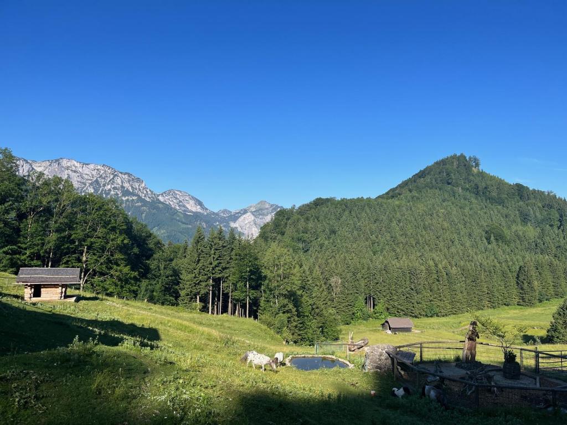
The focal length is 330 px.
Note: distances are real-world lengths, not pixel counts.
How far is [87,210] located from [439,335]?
82672 millimetres

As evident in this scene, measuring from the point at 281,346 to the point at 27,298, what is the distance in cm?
3182

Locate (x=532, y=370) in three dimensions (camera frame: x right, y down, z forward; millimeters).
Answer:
(21263, 13475, 28000)

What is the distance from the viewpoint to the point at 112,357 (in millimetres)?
14133

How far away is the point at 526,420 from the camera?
55.1ft

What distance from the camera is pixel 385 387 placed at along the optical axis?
919 inches

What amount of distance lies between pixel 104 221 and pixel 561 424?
7238 cm

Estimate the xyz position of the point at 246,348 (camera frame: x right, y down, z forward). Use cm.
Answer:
(-391, 1428, 3438)

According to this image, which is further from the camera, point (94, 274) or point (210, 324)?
point (94, 274)

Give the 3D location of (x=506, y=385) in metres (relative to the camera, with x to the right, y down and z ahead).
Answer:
(12.69, 9.83, 18.66)

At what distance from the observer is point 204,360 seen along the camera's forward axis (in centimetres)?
1998

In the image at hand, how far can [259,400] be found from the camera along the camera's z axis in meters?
13.1

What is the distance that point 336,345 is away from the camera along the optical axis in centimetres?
4731

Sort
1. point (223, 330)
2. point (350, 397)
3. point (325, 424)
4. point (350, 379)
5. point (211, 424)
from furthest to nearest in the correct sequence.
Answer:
point (223, 330), point (350, 379), point (350, 397), point (325, 424), point (211, 424)

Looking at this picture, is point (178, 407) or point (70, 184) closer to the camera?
point (178, 407)

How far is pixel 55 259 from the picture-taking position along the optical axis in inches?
2491

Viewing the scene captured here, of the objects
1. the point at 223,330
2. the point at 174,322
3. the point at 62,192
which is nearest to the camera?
the point at 174,322

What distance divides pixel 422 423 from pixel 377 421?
231 cm

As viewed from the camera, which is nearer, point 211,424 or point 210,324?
point 211,424

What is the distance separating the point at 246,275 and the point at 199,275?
37.8 feet

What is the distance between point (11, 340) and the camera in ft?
53.1

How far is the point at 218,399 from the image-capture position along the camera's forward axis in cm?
1233

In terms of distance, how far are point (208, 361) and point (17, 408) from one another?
38.6 ft
